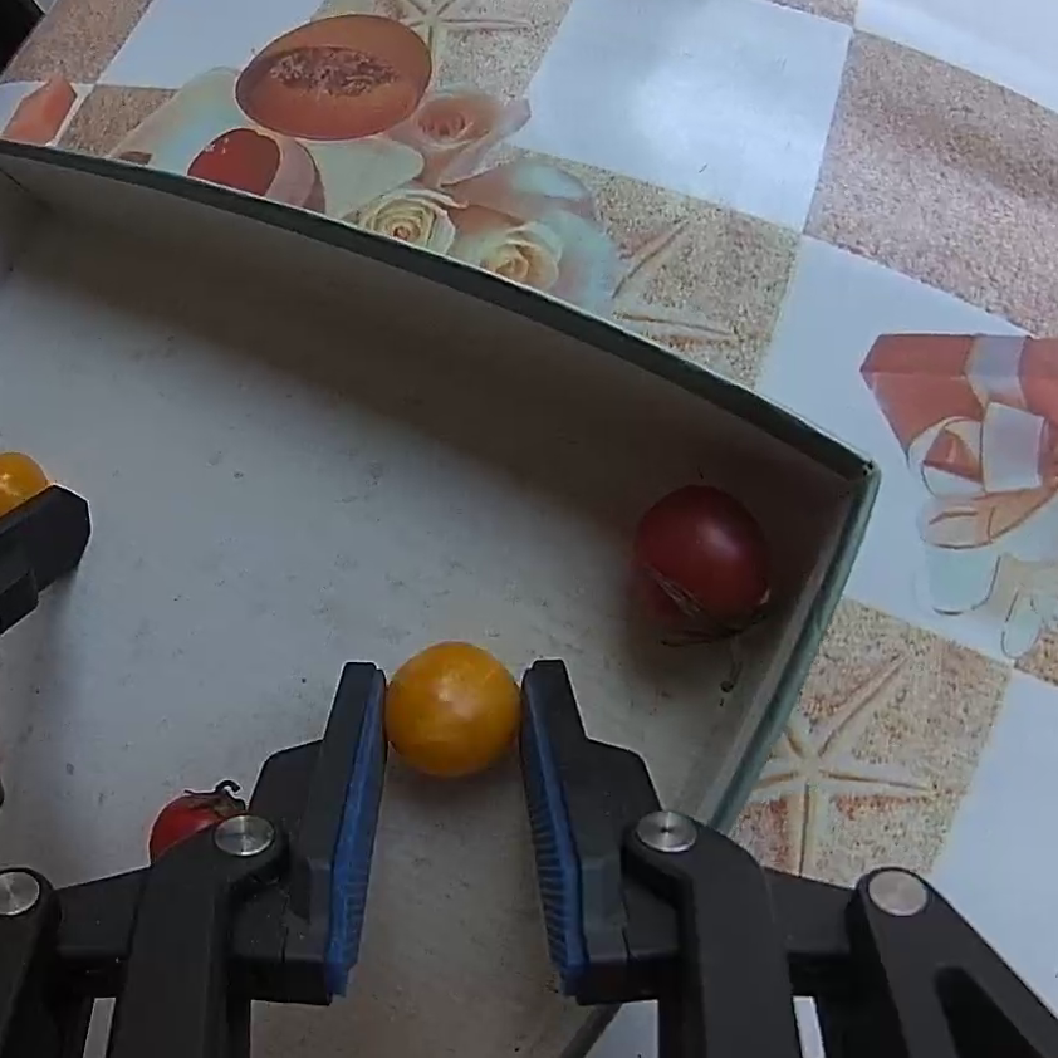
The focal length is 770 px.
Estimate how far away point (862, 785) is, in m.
0.115
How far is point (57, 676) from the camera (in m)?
0.152
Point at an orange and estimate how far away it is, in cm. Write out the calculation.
Location: (450, 704)
Edges: (404, 758), (499, 663)
Apparent span = √((499 - 404)² + (758 - 663)²) = 134 px
Real span ≈ 2.1 cm
Depth = focal length × real span / apparent span = 770 × 2.1 / 134 = 12.1 cm
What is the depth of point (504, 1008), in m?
0.120
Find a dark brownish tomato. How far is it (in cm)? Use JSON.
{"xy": [219, 796], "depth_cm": 12.5}
